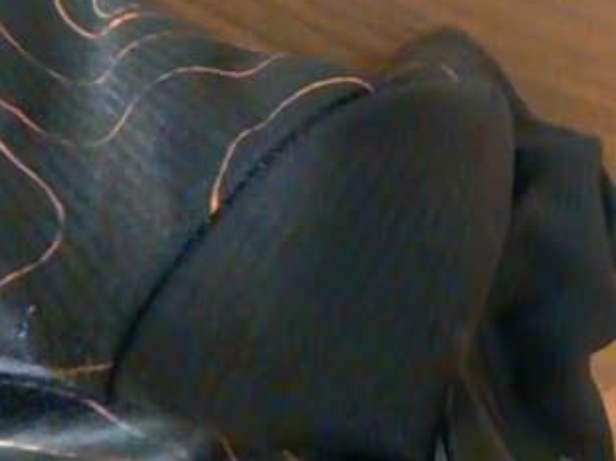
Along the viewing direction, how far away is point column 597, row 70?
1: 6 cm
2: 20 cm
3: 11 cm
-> 2
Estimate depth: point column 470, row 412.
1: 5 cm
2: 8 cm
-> 2
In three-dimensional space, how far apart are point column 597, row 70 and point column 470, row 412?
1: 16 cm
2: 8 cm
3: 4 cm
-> 1
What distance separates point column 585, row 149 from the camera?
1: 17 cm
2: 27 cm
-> 1
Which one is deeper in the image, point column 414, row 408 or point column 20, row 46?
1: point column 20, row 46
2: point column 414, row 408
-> 1
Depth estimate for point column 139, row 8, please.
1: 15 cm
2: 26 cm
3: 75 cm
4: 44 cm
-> 1
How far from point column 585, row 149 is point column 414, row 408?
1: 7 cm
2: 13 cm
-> 2
